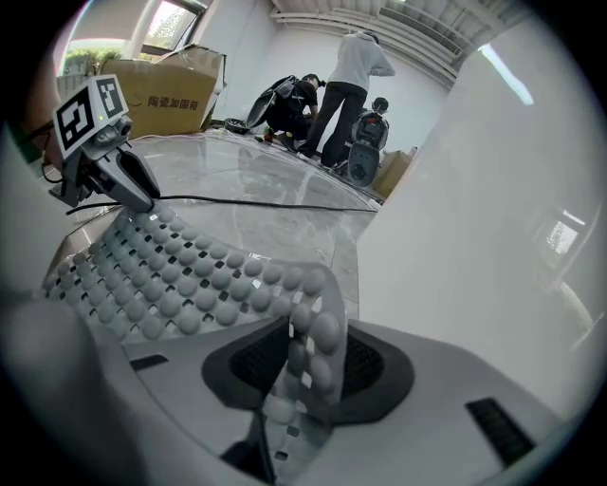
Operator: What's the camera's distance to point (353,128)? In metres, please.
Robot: roughly 1.104 metres
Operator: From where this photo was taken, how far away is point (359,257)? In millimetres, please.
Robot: roughly 307 millimetres
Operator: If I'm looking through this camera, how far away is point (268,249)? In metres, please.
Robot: roughly 0.229 metres
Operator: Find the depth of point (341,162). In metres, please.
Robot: roughly 1.399 metres
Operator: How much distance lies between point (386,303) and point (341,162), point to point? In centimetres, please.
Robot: roughly 160.6 centimetres
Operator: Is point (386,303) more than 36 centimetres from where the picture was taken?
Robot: nope
